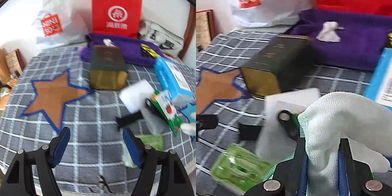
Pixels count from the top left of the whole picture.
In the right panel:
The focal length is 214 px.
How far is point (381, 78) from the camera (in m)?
0.281
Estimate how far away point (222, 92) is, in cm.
38.2
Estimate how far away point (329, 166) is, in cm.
10.7
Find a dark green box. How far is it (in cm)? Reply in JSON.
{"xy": [280, 65], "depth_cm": 32.5}
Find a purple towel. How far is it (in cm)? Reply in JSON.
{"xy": [363, 41], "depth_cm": 47.2}
